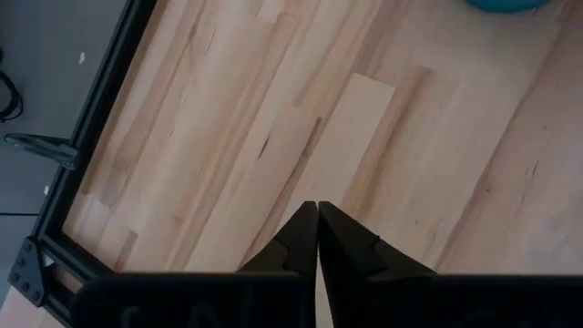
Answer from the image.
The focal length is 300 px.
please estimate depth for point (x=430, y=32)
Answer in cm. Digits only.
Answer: 25.7
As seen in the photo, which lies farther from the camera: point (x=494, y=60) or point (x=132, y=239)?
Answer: point (x=132, y=239)
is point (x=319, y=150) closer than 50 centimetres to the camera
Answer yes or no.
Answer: yes
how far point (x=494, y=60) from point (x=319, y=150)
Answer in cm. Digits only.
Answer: 16.4
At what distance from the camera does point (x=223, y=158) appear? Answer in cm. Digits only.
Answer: 30.9
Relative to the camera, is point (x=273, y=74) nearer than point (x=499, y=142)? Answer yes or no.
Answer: no
